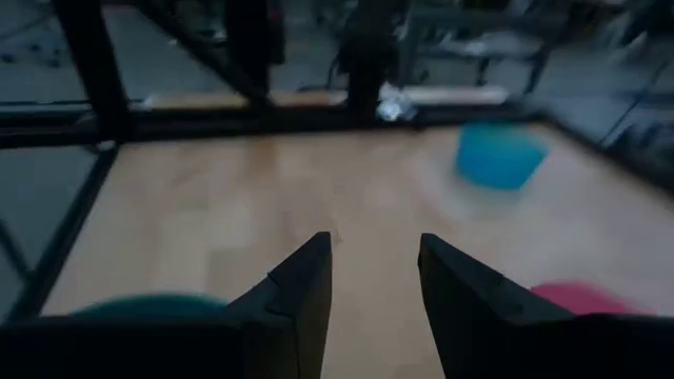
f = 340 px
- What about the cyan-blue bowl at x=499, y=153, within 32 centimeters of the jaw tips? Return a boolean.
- False
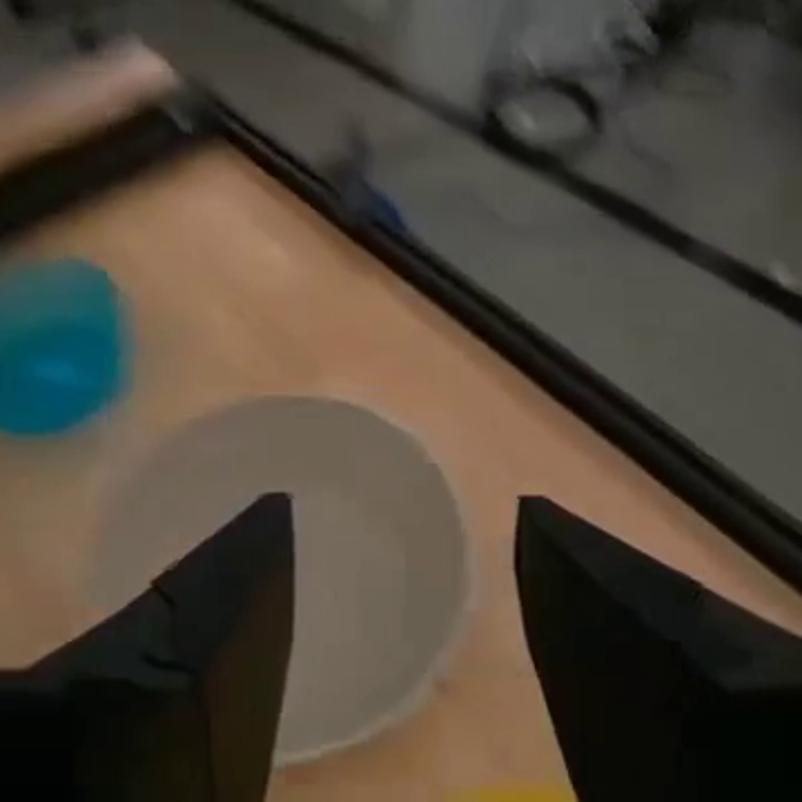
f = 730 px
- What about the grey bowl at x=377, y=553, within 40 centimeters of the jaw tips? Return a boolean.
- True
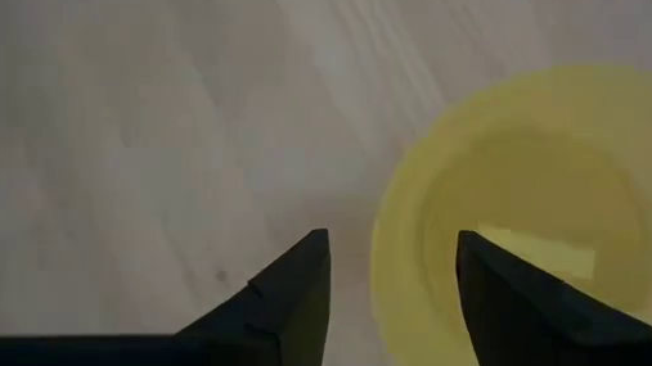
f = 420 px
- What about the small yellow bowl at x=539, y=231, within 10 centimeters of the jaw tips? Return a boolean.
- True
